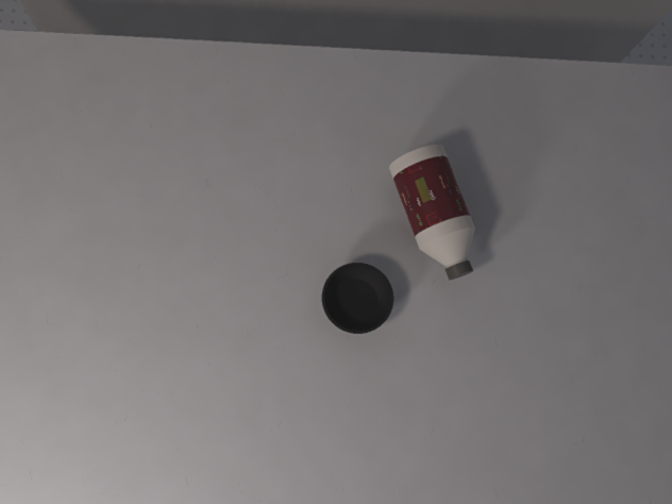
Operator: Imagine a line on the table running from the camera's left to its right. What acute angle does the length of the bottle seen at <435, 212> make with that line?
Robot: Roughly 71°
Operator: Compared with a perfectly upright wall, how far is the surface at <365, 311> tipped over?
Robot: Roughly 90°
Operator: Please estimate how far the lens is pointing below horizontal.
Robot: Roughly 76°
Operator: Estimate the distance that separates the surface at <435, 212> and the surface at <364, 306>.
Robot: Roughly 14 cm
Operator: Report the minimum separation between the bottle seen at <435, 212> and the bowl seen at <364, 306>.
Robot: Roughly 5 cm
